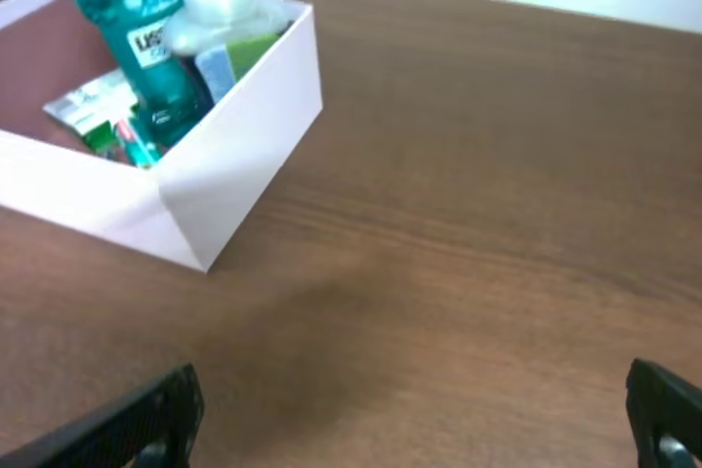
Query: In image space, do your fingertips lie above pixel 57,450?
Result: Yes.
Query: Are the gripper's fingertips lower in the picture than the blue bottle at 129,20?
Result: Yes.
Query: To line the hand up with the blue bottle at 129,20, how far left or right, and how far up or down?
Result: Needs 17.6 cm to the left and 8.4 cm up to point at the blue bottle at 129,20.
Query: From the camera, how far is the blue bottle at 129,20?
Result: Its depth is about 26.5 cm.
